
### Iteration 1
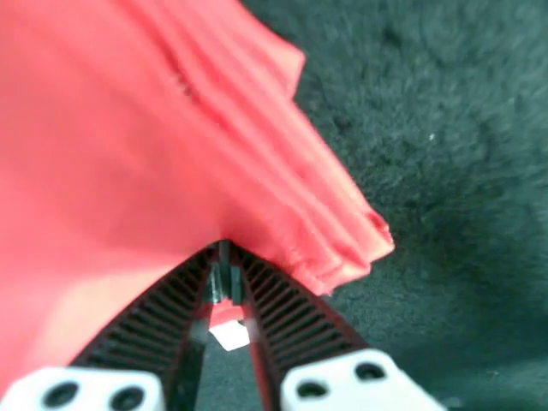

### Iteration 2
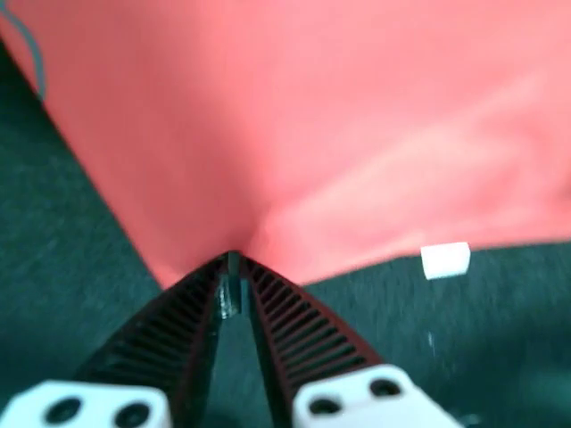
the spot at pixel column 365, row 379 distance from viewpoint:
7.7 centimetres
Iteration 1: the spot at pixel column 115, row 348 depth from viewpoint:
7.8 centimetres
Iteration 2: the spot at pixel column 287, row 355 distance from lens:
8.5 centimetres
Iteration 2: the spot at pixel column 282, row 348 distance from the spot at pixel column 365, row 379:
1.9 centimetres
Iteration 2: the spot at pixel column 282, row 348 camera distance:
8.7 centimetres
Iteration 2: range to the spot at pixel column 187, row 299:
10.1 centimetres
